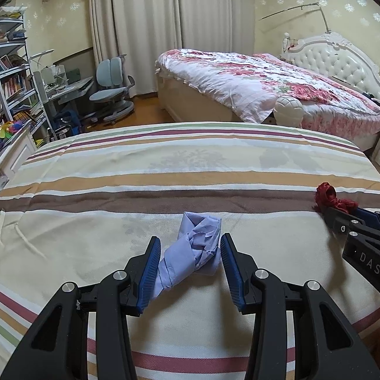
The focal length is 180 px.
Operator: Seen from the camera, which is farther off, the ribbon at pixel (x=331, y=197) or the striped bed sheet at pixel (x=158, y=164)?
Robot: the striped bed sheet
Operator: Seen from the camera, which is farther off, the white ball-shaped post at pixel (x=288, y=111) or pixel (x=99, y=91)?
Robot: pixel (x=99, y=91)
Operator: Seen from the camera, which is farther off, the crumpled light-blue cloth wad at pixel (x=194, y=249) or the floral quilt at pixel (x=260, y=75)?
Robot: the floral quilt
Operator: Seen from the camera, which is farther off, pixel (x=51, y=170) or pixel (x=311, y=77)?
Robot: pixel (x=311, y=77)
